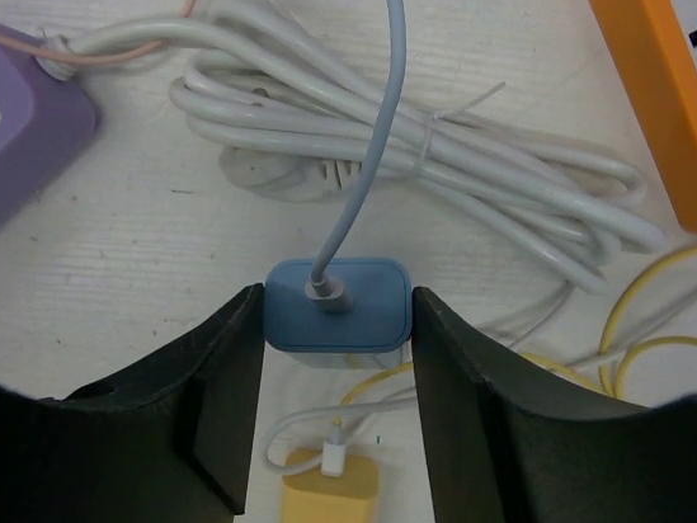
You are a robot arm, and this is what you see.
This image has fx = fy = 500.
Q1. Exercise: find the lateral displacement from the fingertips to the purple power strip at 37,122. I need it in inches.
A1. 4.1 in to the left

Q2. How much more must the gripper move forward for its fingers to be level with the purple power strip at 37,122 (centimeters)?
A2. 5.9 cm

